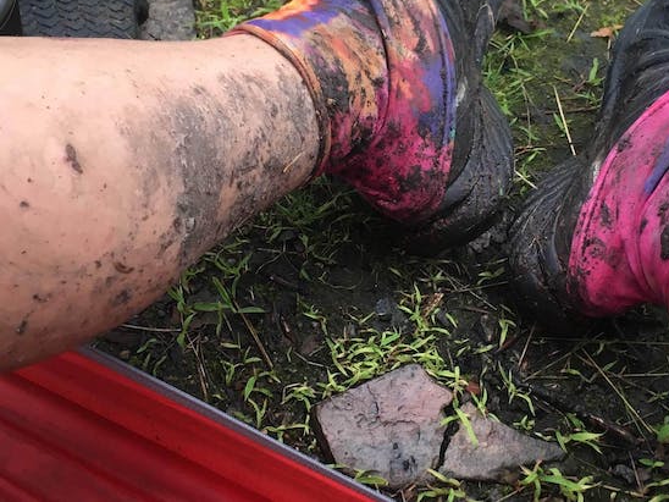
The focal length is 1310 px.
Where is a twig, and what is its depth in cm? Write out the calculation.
Pixel: (564, 122)
Edges: (553, 87), (574, 155)
Apparent size = sqrt((574 - 553)**2 + (155 - 87)**2) = 71 px
Real size ~ 5.7 cm
Depth = focal length * real size / apparent size = 1310 * 5.7 / 71 = 105.2 cm
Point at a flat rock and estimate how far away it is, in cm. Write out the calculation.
Pixel: (387, 425)
Edges: (321, 440), (442, 413)
Apparent size = sqrt((442 - 321)**2 + (440 - 413)**2) = 124 px
Real size ~ 8.3 cm
Depth = focal length * real size / apparent size = 1310 * 8.3 / 124 = 87.7 cm
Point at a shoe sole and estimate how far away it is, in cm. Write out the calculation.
Pixel: (473, 185)
Edges: (436, 252), (504, 115)
Apparent size = sqrt((504 - 436)**2 + (252 - 115)**2) = 153 px
Real size ~ 11.0 cm
Depth = focal length * real size / apparent size = 1310 * 11.0 / 153 = 94.2 cm
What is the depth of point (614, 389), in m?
0.908
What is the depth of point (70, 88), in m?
0.673
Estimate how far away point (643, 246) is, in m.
0.824
